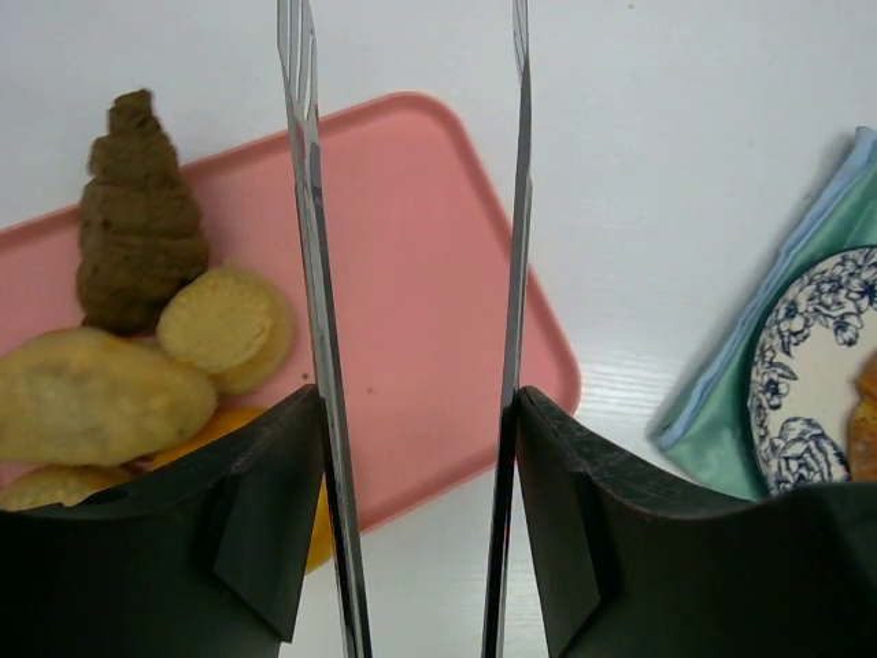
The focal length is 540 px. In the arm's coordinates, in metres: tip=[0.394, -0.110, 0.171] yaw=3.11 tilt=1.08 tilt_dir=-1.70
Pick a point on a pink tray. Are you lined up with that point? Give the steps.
Pink tray: pixel (411, 247)
Going straight down, the gripper lands at: (386, 416)
Error right in the image ≈ 0.014 m
Error up in the image ≈ 0.097 m
Image right, in the arm's axes = (cos(yaw), sin(yaw)) = (cos(3.11), sin(3.11)) = (-1.000, 0.032)
Image up, in the arm's axes = (-sin(yaw), cos(yaw)) = (-0.032, -1.000)
Move = error right × image right + error up × image up = 0.014 × (-1.000, 0.032) + 0.097 × (-0.032, -1.000) = (-0.017, -0.097) m
Goal = tip + move = (0.394, -0.110) + (-0.017, -0.097) = (0.377, -0.207) m
Distance to move = √((-0.017)² + (-0.097)²) = 0.098 m
Lined up (within 0.02 m)? 0.098 ≥ 0.02, so no
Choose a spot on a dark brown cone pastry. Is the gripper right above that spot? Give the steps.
Dark brown cone pastry: pixel (139, 206)
Going straight down, the gripper lands at: (386, 416)
Error right in the image ≈ -0.113 m
Error up in the image ≈ 0.088 m
Image right, in the arm's axes = (cos(yaw), sin(yaw)) = (cos(3.11), sin(3.11)) = (-1.000, 0.032)
Image up, in the arm's axes = (-sin(yaw), cos(yaw)) = (-0.032, -1.000)
Move = error right × image right + error up × image up = -0.113 × (-1.000, 0.032) + 0.088 × (-0.032, -1.000) = (0.110, -0.092) m
Goal = tip + move = (0.394, -0.110) + (0.110, -0.092) = (0.504, -0.202) m
Distance to move = √(0.110² + (-0.092)²) = 0.143 m
Lined up (within 0.02 m)? 0.143 ≥ 0.02, so no
